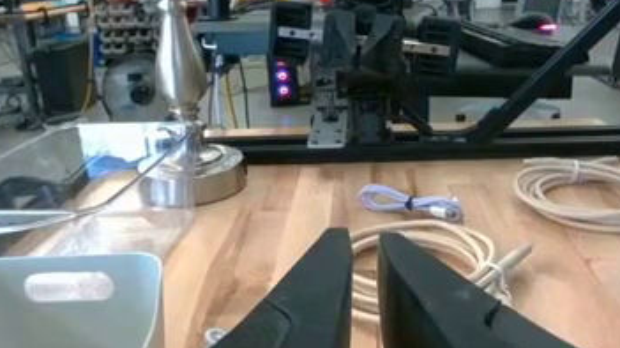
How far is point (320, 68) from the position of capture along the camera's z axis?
57.5 cm

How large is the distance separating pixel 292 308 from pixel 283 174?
0.457 m

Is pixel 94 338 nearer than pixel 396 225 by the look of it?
Yes

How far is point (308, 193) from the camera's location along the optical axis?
0.491 m

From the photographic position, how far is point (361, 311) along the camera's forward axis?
351mm

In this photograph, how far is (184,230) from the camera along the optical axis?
45.0 centimetres

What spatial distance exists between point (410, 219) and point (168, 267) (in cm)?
18.4

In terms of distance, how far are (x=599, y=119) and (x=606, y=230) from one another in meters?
0.238

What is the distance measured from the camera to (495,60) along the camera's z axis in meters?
0.725

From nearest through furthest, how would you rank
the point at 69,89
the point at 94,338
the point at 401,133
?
the point at 94,338, the point at 401,133, the point at 69,89

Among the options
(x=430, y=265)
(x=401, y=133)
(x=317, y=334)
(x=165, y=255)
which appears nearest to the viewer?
(x=317, y=334)

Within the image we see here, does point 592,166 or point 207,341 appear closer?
point 207,341

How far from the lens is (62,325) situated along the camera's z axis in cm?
32.8

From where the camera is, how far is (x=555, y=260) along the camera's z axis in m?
0.385

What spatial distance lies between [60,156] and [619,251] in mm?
505

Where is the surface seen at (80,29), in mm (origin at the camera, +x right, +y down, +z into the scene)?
(-1451, -916, 3573)

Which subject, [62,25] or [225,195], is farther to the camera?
[62,25]

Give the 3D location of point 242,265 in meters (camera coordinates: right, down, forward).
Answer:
(-0.047, 0.064, 0.403)

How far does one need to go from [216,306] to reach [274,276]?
4.6cm

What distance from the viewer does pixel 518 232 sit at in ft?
1.374

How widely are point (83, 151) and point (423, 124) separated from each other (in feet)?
1.164

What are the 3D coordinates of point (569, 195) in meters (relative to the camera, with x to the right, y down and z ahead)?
(0.211, 0.017, 0.464)

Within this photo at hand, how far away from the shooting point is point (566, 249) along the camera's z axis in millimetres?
395
